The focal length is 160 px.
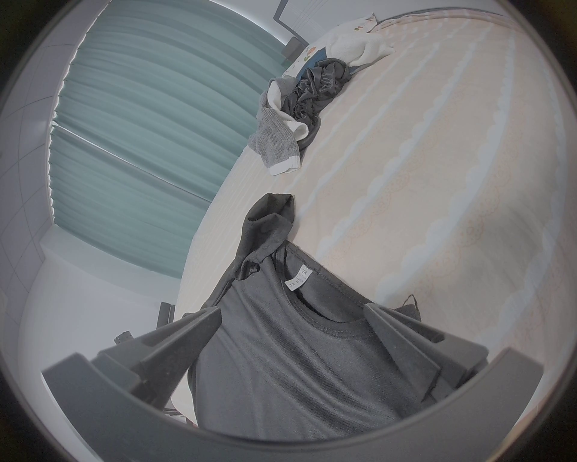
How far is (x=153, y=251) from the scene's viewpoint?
1.808 metres

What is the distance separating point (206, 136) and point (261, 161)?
116.9 cm

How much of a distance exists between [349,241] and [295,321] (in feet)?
0.325

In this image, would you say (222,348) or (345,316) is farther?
(222,348)

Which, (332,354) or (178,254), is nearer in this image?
(332,354)

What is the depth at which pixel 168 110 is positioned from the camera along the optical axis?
93.8cm

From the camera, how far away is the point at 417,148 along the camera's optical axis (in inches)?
4.59

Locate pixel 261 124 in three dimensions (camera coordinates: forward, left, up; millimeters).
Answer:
(292, 58, 229)

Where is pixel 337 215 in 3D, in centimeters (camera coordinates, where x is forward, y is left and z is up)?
(17.1, -5.7, 1.8)

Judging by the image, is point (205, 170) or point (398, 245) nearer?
point (398, 245)

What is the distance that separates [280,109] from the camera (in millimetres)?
272

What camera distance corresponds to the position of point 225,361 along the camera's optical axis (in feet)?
0.718

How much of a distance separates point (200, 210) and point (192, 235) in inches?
16.41

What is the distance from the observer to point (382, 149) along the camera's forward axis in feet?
0.498

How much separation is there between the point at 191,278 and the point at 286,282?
0.803 meters

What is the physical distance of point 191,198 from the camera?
154.8cm

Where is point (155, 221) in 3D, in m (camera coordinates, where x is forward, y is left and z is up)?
(1.560, 1.628, 0.120)

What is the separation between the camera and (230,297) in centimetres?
28.5

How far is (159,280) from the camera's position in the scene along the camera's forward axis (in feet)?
6.606

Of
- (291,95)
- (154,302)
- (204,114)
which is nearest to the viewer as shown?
(291,95)

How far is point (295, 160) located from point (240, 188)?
1.156 feet

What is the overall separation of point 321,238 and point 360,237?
0.158 feet

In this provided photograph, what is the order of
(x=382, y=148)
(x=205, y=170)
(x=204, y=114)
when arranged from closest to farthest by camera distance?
(x=382, y=148) → (x=204, y=114) → (x=205, y=170)
